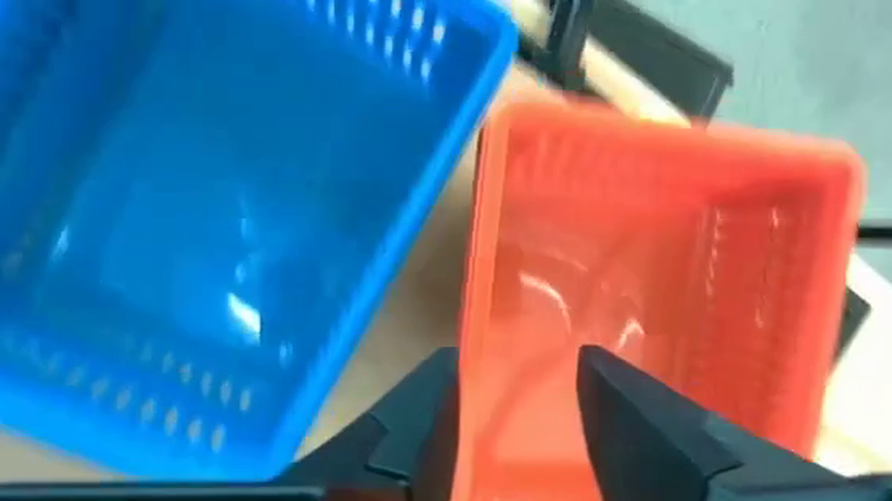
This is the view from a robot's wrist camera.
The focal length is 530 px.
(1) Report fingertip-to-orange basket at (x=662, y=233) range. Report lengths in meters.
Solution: About 0.149 m straight-line.
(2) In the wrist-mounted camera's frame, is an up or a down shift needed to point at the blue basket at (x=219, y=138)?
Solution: Shift up, then it points at the blue basket at (x=219, y=138).
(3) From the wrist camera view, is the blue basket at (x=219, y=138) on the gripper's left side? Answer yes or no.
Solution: Yes
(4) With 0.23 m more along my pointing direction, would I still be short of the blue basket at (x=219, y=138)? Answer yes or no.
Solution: No
